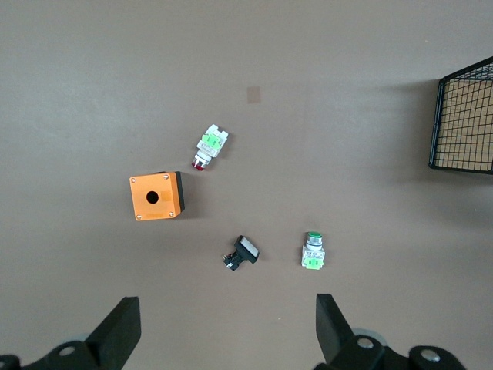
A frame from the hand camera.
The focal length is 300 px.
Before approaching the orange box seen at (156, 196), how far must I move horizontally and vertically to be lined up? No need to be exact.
left: 153 mm, then up: 16 mm
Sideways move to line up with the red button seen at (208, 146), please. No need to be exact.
left: 62 mm
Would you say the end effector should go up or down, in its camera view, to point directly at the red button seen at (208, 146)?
up
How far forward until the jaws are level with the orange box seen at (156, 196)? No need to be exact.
367 mm
